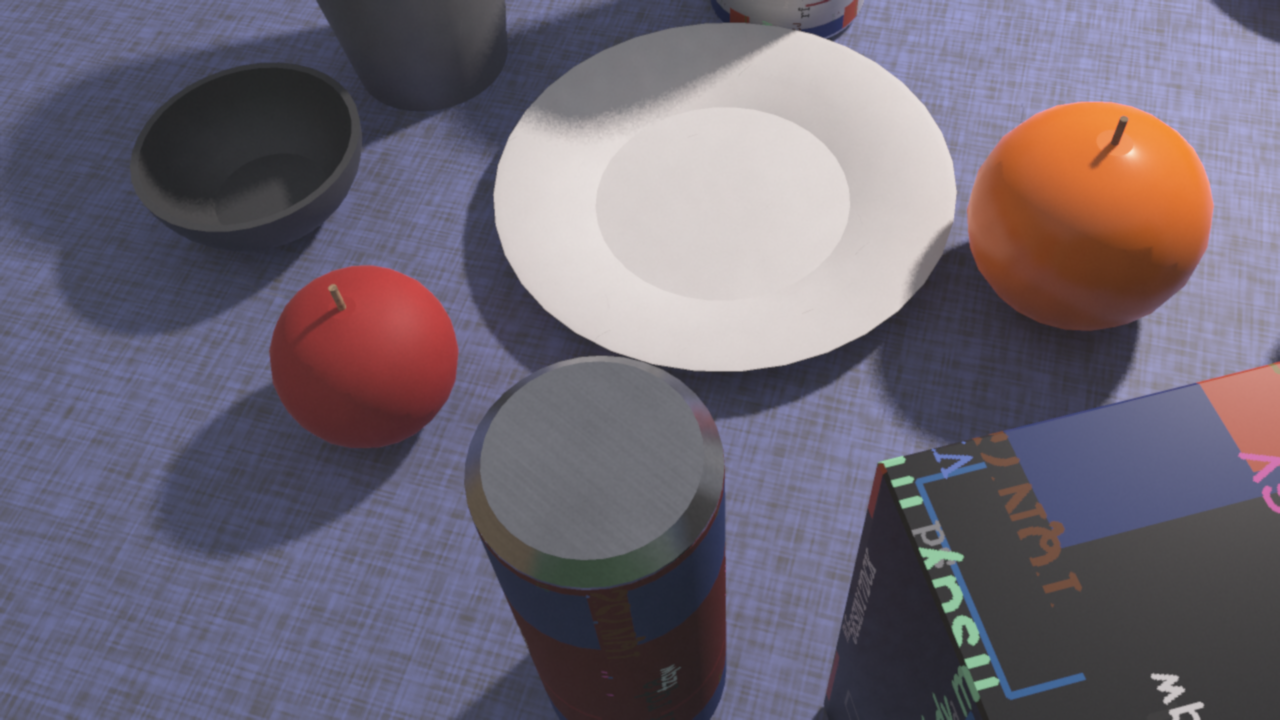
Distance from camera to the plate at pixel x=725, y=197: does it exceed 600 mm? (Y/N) N
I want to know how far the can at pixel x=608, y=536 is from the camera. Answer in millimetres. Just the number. 222
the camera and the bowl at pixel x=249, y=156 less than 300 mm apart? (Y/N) N
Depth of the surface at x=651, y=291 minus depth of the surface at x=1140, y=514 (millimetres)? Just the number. 212
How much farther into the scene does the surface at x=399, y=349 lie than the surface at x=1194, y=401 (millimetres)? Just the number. 141
